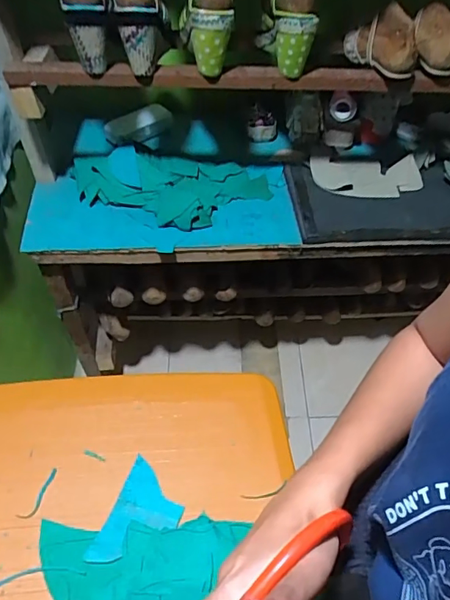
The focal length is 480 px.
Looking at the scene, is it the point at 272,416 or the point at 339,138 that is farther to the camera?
the point at 339,138

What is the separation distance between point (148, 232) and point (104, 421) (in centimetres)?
42.3

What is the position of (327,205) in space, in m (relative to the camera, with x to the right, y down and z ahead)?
(0.210, -0.192, 0.980)

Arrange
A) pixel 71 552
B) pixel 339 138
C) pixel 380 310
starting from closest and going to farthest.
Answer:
1. pixel 71 552
2. pixel 339 138
3. pixel 380 310

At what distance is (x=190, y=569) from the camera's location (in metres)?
0.424

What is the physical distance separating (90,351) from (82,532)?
70.7 cm

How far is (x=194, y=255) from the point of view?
912mm

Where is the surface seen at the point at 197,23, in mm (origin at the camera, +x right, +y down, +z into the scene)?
(-39, -404, 733)

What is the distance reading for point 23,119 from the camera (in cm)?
79.7

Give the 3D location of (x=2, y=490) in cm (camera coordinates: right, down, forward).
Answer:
(-23.0, 19.8, 50.5)

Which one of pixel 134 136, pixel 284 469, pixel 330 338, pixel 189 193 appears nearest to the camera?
pixel 284 469

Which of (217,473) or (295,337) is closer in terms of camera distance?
(217,473)

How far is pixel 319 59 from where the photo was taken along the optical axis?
0.987 m

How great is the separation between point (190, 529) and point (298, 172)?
81.6 cm

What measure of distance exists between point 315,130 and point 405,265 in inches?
14.87

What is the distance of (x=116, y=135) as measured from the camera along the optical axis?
98.2cm

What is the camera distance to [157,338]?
4.400ft

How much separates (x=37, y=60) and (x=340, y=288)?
2.478 ft

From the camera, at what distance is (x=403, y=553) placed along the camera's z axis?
0.262m

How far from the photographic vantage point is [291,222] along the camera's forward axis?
0.948 m

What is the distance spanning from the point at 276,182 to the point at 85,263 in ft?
1.412

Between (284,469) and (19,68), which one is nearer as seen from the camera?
(284,469)

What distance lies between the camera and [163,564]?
43.7cm
